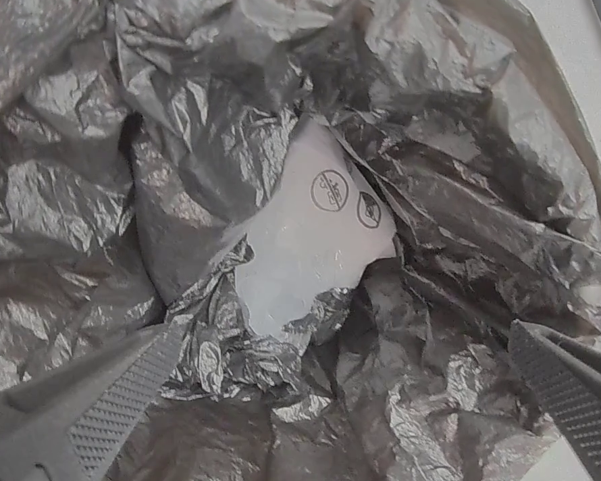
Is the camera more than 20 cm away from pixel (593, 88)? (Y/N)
Y
